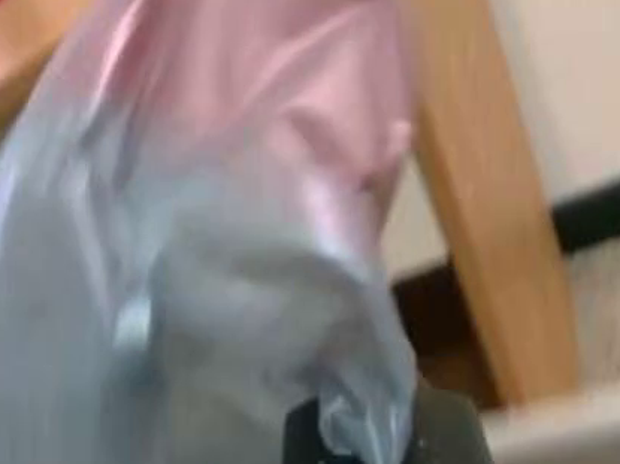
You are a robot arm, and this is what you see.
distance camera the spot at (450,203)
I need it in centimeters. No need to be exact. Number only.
38
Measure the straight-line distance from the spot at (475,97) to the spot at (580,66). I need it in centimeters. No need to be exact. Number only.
27
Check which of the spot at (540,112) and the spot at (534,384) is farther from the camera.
spot at (540,112)
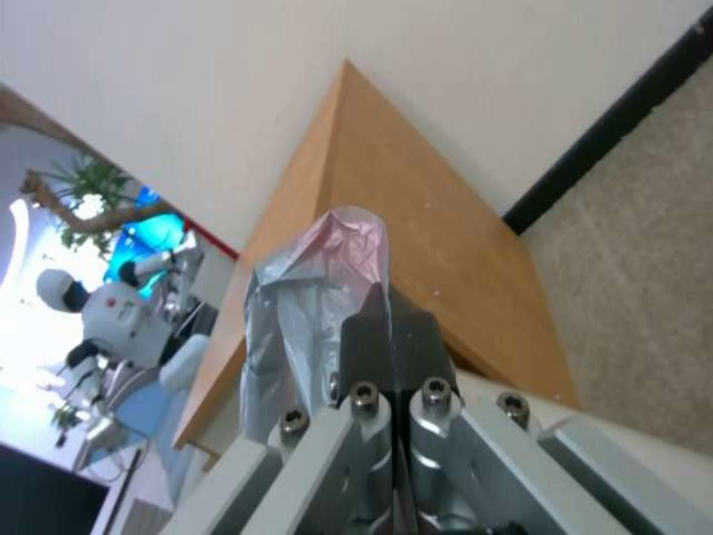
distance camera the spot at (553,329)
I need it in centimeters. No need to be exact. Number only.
60
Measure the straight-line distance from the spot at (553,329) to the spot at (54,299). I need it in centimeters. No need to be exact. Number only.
213
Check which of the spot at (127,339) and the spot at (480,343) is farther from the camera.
spot at (127,339)
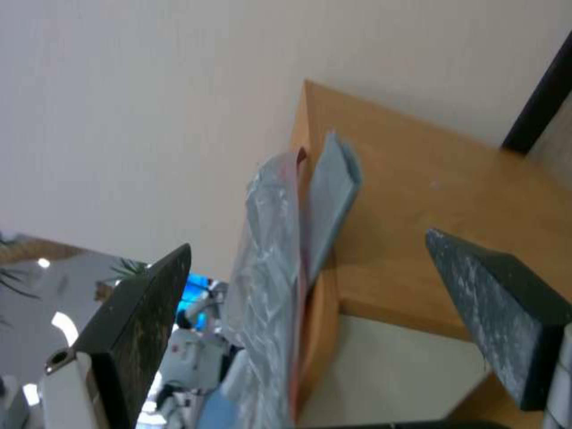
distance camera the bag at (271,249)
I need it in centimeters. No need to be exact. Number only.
23
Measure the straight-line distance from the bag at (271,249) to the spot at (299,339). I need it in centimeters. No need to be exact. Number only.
6
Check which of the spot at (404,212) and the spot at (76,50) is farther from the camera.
spot at (76,50)
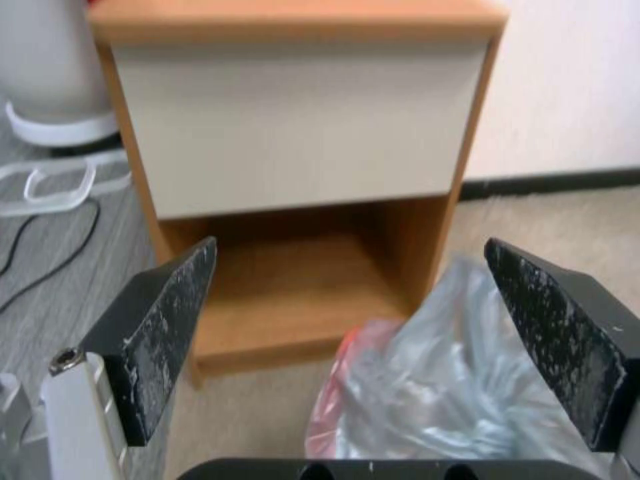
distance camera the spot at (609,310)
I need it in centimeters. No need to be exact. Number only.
8
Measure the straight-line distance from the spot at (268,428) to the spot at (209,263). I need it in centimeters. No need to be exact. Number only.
46
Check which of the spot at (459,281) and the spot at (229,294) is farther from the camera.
spot at (229,294)
